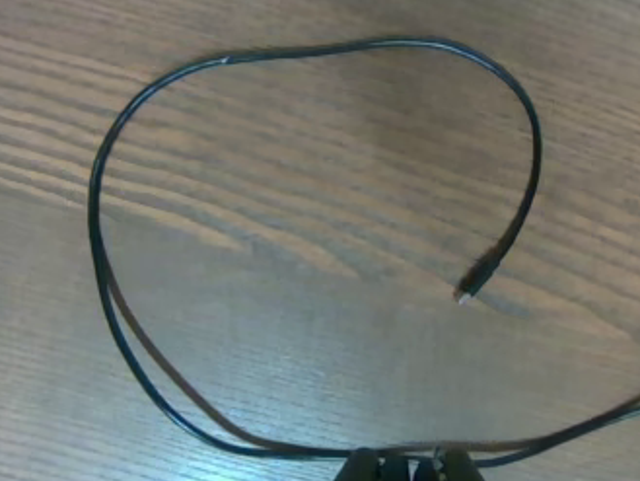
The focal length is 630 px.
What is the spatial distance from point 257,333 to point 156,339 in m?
0.05

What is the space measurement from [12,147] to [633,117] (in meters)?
0.34

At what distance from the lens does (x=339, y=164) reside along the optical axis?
13.83 inches

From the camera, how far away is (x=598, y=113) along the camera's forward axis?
0.35 m

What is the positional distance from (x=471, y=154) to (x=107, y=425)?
0.797ft

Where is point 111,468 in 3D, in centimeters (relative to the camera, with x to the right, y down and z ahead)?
(-10.7, 11.9, 34.3)

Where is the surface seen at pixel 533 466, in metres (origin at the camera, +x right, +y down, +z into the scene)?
(0.119, 0.126, 0.336)

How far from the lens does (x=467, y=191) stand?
1.142ft

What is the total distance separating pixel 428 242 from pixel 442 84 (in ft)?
0.29

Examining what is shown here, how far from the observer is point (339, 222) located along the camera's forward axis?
34.9 centimetres

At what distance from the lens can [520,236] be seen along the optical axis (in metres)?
0.34

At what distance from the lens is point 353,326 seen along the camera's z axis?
34.5 cm

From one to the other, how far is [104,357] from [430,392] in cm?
17.4

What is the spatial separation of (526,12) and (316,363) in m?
0.23

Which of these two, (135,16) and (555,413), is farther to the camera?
(135,16)

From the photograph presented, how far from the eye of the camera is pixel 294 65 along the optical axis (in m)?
0.36

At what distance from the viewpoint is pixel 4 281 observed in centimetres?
35.2

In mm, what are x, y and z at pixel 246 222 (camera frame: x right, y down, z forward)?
(-38, -9, 350)

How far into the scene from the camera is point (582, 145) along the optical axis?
13.70 inches
